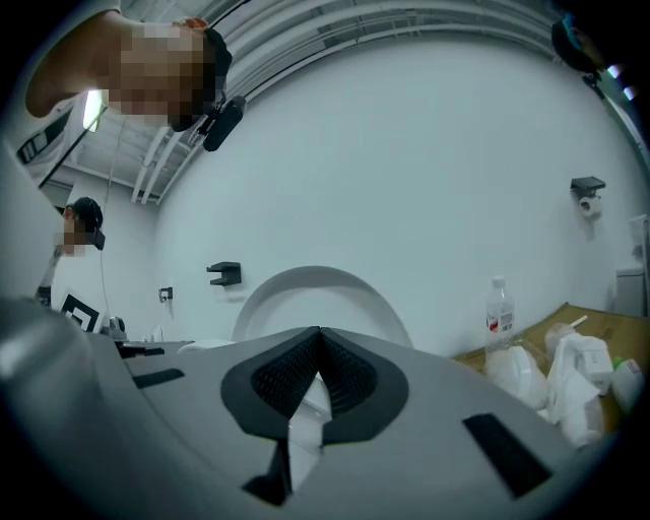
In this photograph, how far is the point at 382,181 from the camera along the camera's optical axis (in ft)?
1.549

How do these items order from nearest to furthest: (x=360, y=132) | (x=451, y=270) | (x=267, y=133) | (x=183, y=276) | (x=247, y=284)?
(x=451, y=270)
(x=360, y=132)
(x=247, y=284)
(x=267, y=133)
(x=183, y=276)

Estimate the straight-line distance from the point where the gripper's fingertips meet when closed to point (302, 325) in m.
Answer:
0.180

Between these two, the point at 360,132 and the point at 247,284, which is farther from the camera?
the point at 247,284

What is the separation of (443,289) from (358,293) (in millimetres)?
306

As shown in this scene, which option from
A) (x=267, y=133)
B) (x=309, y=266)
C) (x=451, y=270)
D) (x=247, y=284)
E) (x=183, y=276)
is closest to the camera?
(x=309, y=266)

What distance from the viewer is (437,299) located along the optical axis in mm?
365

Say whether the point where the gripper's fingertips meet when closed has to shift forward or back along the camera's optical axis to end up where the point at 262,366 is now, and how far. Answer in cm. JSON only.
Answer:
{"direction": "back", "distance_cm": 4.9}

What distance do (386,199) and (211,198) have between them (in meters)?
1.091

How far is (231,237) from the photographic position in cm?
74.1

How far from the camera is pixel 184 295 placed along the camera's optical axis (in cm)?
91.6

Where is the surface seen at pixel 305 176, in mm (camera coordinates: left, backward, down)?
(74, -601, -330)

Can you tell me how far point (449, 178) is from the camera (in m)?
0.383

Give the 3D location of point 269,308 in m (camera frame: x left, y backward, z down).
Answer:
(0.110, -0.298, 0.111)

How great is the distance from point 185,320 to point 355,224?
54.15 inches

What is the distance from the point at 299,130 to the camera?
0.663 m

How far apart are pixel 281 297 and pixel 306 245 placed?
286 millimetres

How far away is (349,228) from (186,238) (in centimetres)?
129.1

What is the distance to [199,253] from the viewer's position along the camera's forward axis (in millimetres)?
866

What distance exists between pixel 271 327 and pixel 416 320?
0.386 metres

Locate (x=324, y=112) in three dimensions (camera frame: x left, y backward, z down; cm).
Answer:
(-0.9, -61.9, -73.1)

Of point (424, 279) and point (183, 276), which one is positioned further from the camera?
point (183, 276)

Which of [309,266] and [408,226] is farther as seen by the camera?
[408,226]

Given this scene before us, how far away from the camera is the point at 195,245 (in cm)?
90.7

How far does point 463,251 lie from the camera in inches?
13.81

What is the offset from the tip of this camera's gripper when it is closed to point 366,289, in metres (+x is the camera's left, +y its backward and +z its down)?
(-0.076, -0.128, 0.003)

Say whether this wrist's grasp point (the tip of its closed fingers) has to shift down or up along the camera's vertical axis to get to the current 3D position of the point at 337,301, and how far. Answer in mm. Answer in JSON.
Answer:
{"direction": "down", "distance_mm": 28}
